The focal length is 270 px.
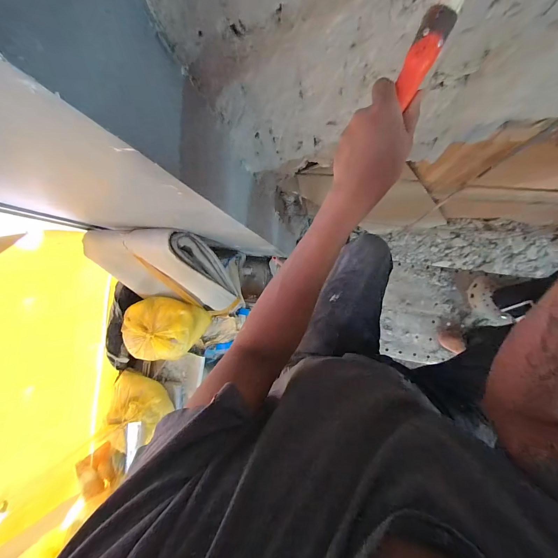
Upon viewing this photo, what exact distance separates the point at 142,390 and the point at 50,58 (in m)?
1.30

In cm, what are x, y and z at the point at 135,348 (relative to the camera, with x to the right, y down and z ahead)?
(-62.2, 30.1, 117.4)

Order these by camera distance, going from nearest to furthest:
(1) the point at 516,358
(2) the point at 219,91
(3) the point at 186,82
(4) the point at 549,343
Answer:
1. (4) the point at 549,343
2. (1) the point at 516,358
3. (3) the point at 186,82
4. (2) the point at 219,91

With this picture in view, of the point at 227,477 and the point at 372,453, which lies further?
the point at 372,453

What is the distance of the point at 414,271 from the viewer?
1.00 m

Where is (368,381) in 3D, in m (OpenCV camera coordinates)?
(0.128, 0.147, 0.389)

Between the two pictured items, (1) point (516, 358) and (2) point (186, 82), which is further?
(2) point (186, 82)

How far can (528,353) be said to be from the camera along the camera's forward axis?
0.817 ft

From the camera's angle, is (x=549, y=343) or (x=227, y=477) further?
(x=549, y=343)

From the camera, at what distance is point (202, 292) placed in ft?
4.20

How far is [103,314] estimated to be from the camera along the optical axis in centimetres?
117.0

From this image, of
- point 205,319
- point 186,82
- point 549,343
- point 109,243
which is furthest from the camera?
point 205,319

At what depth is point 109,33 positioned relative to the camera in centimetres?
26.7

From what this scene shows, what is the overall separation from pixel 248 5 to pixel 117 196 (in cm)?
90.8

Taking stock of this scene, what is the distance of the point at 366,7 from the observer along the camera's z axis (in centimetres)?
33.6

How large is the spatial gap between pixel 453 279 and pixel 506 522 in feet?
3.08

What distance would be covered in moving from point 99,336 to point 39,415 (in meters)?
0.32

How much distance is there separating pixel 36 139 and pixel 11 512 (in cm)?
113.4

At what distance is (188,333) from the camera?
1245mm

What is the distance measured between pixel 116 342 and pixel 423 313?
1.30 metres

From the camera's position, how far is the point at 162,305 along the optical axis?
3.882ft

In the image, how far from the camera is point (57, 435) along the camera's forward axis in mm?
1017

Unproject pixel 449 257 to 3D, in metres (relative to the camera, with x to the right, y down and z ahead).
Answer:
(1.101, -0.141, 1.747)
